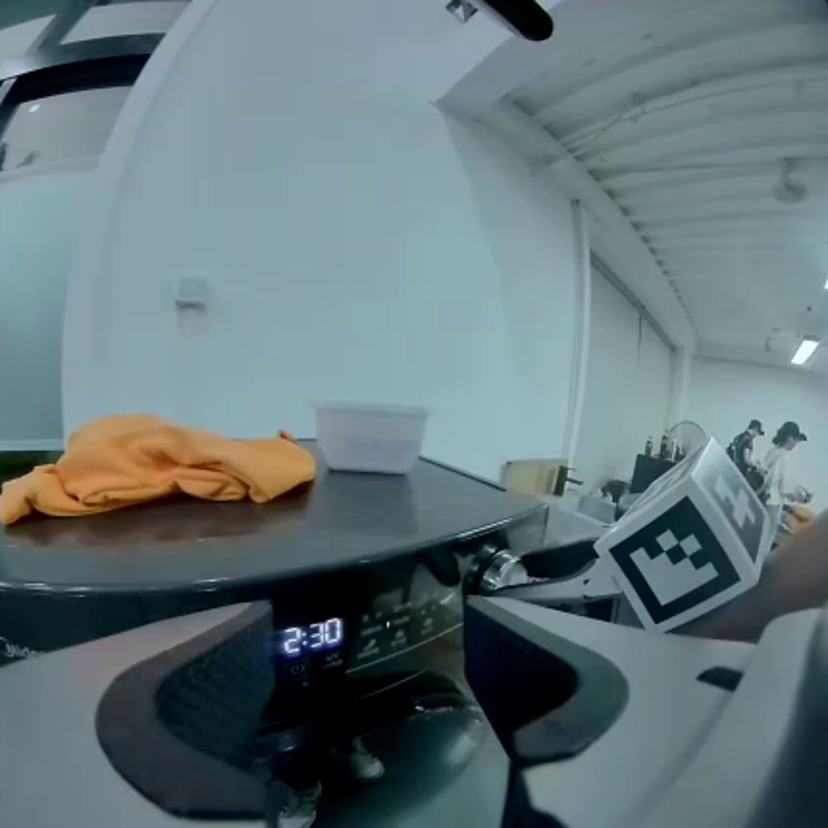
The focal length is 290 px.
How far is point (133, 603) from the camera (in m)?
0.12
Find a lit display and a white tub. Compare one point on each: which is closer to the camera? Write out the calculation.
Lit display: at (312, 638), depth ≈ 17.2 cm
White tub: at (370, 436), depth ≈ 38.1 cm
Comparison: 17.2 < 38.1
Closer: lit display
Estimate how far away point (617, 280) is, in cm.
200.7
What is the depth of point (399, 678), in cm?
21.7
